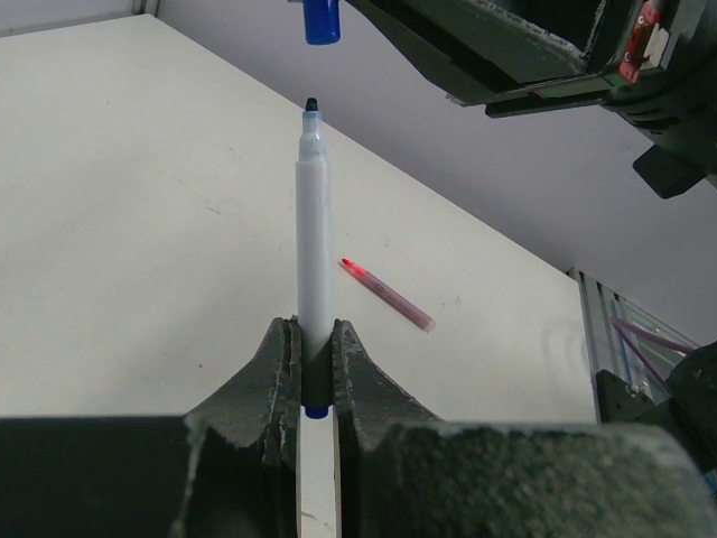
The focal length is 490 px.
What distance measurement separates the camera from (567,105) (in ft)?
0.55

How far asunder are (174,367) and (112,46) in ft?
1.44

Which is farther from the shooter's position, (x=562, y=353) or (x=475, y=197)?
(x=475, y=197)

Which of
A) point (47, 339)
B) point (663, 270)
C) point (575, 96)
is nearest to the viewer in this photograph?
point (575, 96)

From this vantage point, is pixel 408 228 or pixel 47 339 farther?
pixel 408 228

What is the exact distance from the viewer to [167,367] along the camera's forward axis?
30.1cm

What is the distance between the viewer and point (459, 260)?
0.57 metres

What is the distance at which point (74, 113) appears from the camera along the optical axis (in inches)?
16.99

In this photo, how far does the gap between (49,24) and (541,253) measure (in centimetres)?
70.1

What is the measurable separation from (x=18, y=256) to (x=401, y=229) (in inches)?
14.82

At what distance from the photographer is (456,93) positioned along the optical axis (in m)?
0.17

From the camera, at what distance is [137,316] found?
31.6 centimetres

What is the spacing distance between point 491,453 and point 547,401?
469 millimetres

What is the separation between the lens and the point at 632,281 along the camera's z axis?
71.8cm

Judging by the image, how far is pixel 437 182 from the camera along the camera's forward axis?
27.88 inches

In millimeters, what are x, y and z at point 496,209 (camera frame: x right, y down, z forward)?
(196, -85, 709)

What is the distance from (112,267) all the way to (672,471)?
0.36 m

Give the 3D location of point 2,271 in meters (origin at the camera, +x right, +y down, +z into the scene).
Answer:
(-0.224, 0.002, 0.289)

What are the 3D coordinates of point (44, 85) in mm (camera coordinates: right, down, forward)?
(-297, -173, 438)

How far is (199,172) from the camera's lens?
18.00 inches

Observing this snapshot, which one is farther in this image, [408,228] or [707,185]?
[707,185]

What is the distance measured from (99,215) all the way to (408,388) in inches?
10.86

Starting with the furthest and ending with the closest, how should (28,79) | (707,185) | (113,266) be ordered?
(707,185) > (28,79) > (113,266)
